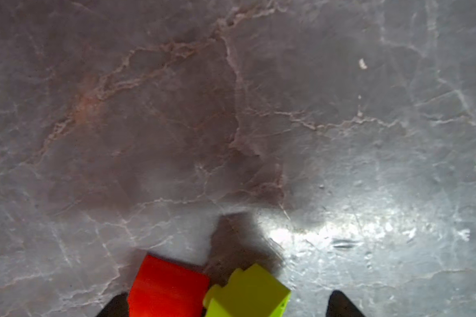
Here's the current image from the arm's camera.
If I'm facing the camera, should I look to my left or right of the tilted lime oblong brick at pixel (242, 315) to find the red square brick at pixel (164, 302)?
right
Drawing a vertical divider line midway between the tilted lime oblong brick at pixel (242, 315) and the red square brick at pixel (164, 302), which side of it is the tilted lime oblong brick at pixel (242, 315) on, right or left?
right
